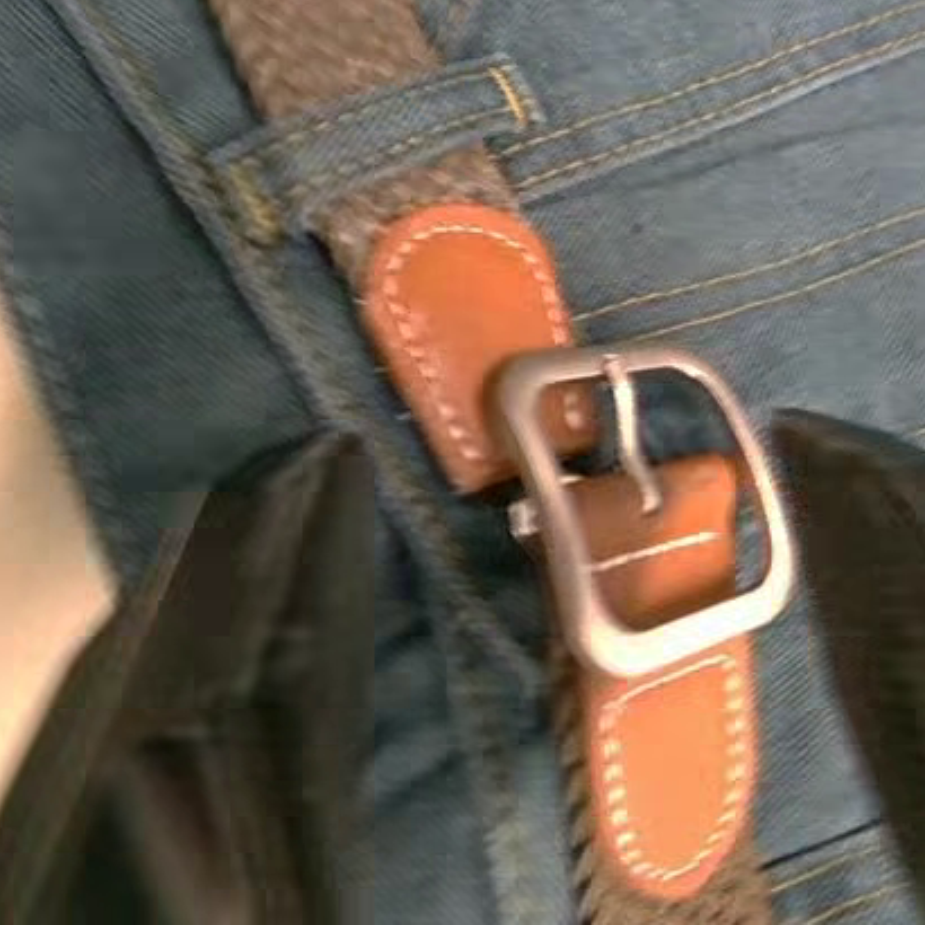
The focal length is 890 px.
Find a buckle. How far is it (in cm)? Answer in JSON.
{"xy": [612, 648], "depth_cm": 9.6}
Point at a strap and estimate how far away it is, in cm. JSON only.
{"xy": [452, 271], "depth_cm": 11.0}
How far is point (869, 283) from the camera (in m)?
0.159
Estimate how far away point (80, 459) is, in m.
0.101
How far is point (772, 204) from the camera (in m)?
0.152
